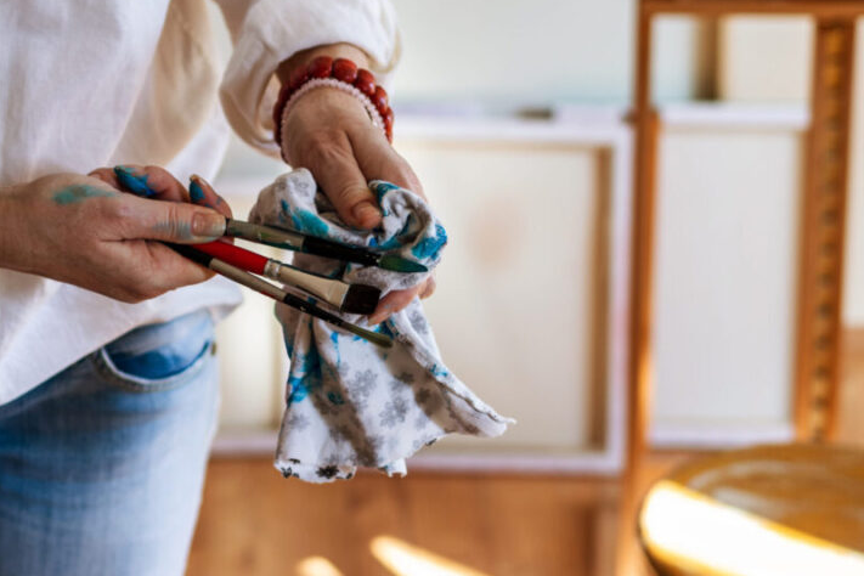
how wide would u say the paintbrush @ (276,293) is
Roughly 0.007 m.
The paintbrush @ (276,293) — depth?
Roughly 1.028 m.
What's the grasp width for the red bead bracelet @ (340,77)?
Roughly 0.070 m.
Estimate the distance between the camera and the paint-stained cloth @ (353,368).
Roughly 1.075 m.
What's the depth of the red bead bracelet @ (340,77) in this frame?
Roughly 1.141 m.
